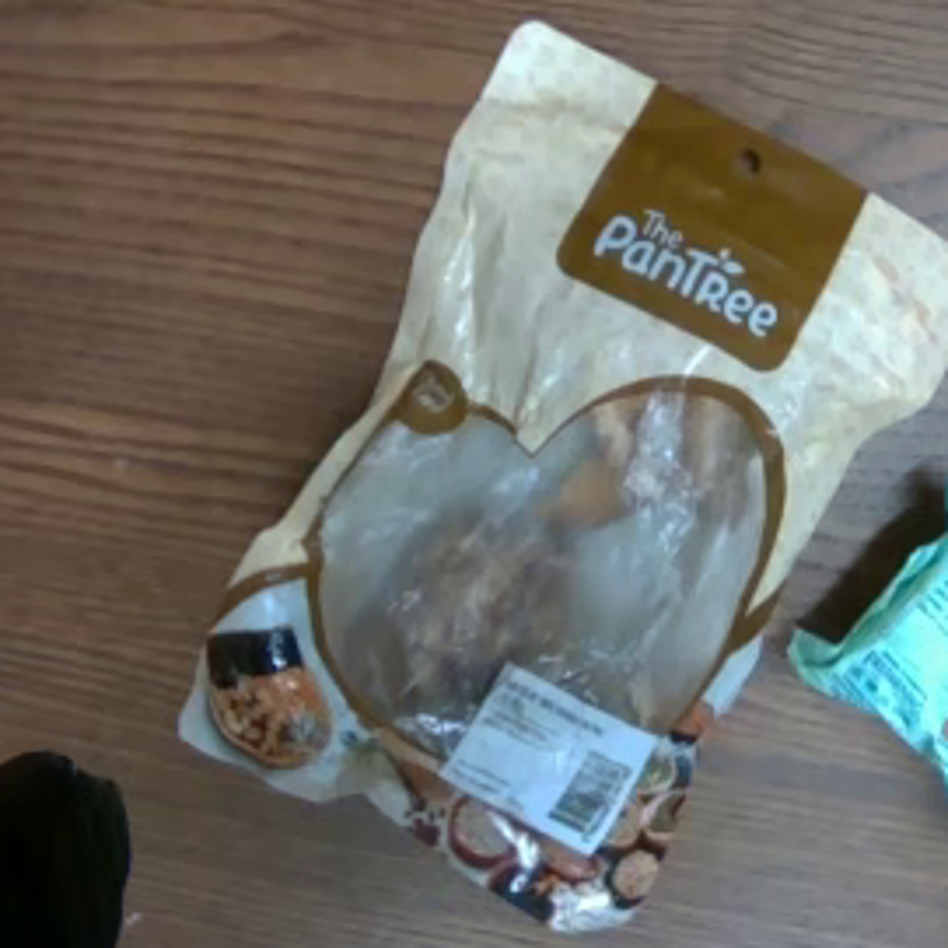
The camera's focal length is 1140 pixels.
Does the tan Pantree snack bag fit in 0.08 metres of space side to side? Nope
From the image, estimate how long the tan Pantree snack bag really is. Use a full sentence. The longest measurement of the tan Pantree snack bag is around 0.217 metres.
